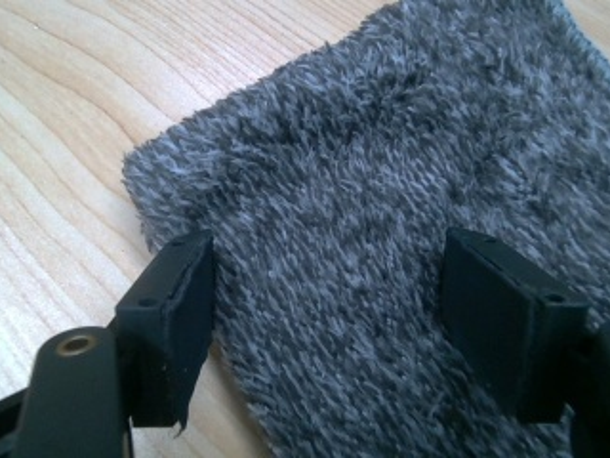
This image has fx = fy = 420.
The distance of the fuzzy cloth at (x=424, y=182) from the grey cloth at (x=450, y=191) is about 0.7 cm.
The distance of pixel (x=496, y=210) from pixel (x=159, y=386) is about 8.2 cm.
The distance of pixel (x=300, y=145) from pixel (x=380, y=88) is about 2.7 cm.
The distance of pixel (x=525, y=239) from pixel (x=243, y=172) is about 6.6 cm.
